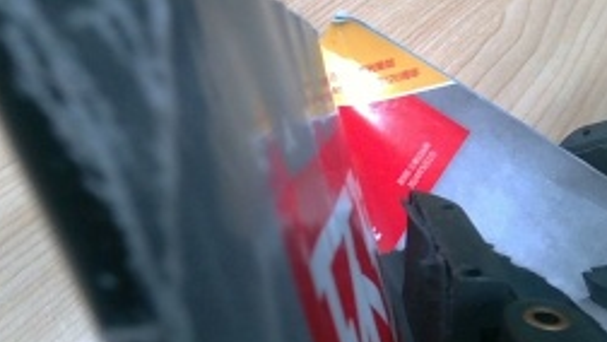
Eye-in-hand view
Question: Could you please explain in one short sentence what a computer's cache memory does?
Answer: Cache memory keeps frequently used data close to the processor so that it can be reached quickly.

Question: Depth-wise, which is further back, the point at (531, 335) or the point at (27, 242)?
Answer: The point at (27, 242)

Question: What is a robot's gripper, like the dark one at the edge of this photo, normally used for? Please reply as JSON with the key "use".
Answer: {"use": "grasping and holding objects"}

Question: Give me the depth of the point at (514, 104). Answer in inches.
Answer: 8.4 inches

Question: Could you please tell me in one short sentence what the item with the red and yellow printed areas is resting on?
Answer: It is resting on a light surface with a wood-grain look.

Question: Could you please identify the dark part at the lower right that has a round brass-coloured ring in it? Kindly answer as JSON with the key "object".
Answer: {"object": "part of a gripper"}

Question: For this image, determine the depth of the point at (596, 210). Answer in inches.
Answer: 6.9 inches

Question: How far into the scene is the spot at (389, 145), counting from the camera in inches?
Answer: 7.1 inches

